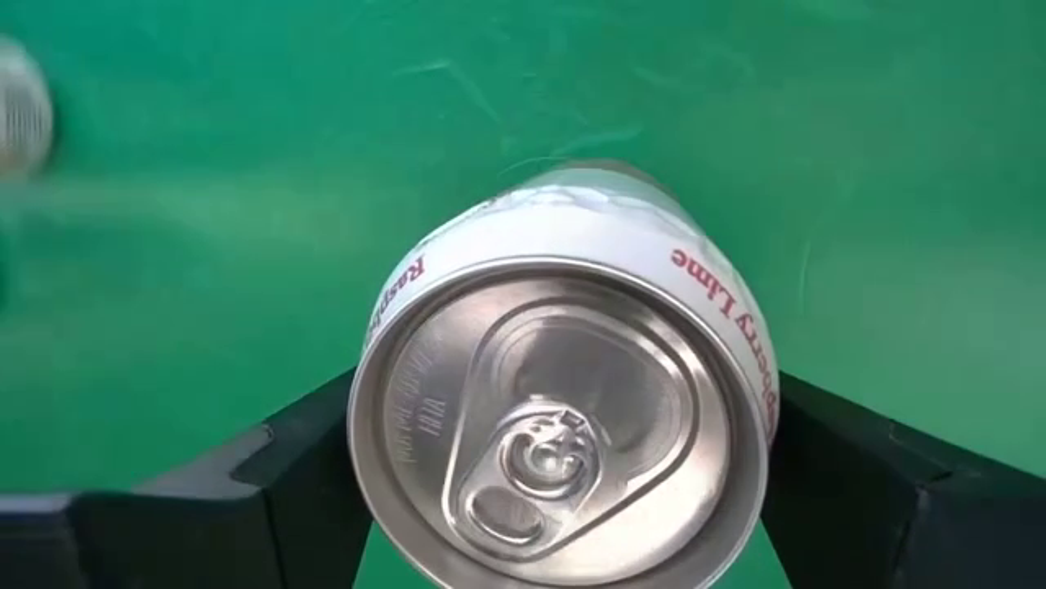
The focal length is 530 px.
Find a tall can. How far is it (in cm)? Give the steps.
Pixel: (564, 398)
Endpoints: (357, 375), (777, 375)
Size in pixels = 777 - 357 = 420 px
Actual size ≈ 6.3 cm
Depth = focal length * actual size / size in pixels = 530 * 6.3 / 420 = 8.0 cm
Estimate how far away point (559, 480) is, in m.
0.078
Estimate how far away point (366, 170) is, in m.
0.212
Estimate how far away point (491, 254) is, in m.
0.073
